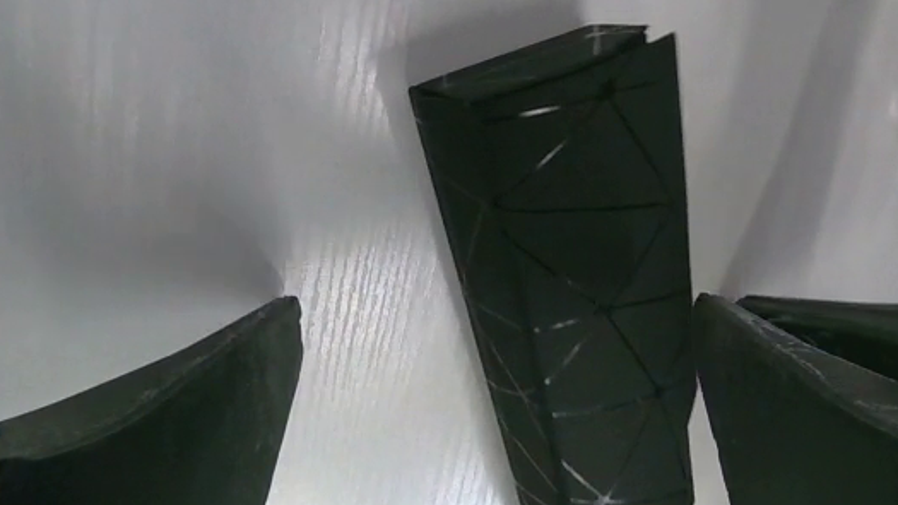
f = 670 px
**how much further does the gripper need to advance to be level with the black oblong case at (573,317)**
Approx. 0.7 cm.

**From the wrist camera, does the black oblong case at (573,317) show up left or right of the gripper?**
Right.

